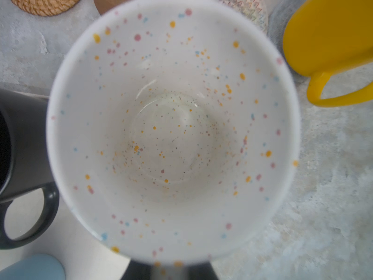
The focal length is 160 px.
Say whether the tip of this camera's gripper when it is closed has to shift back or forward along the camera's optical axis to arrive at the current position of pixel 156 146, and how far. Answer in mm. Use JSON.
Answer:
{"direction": "forward", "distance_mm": 48}

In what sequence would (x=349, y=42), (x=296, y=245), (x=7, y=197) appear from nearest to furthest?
(x=7, y=197) → (x=349, y=42) → (x=296, y=245)

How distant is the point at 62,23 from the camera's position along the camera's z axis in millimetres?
177

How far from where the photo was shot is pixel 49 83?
0.175 meters

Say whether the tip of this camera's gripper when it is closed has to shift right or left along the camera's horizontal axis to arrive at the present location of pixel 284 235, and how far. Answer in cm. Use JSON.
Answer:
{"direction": "right", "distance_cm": 13.4}

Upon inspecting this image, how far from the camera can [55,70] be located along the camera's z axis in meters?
0.176

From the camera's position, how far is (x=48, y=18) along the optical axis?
174mm

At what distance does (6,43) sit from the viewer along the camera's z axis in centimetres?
16.8

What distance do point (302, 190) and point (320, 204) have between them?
2.7 cm

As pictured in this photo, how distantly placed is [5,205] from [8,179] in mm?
40

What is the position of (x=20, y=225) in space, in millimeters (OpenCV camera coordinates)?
(-204, 99, 170)

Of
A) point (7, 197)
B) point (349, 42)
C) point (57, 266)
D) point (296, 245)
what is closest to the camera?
point (7, 197)

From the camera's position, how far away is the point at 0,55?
0.548 feet

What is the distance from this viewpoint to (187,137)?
0.144m

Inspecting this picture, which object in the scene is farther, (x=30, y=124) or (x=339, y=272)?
(x=339, y=272)

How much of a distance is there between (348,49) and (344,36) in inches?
0.45

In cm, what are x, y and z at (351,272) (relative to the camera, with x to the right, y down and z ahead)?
(20.7, 15.7, 22.7)

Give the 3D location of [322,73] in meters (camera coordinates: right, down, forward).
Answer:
(0.138, -0.065, 0.180)

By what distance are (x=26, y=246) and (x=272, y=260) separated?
309mm

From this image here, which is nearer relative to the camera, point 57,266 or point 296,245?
point 57,266

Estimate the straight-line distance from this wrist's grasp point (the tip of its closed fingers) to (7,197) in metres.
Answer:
0.107

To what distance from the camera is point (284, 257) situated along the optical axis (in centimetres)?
21.5

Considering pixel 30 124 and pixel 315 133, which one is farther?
pixel 315 133

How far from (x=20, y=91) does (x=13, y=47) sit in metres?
0.053

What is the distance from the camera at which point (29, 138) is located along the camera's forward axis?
0.094 meters

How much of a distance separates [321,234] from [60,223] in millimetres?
327

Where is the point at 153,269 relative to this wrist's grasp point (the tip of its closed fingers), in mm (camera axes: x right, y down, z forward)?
(0, -5, -36)
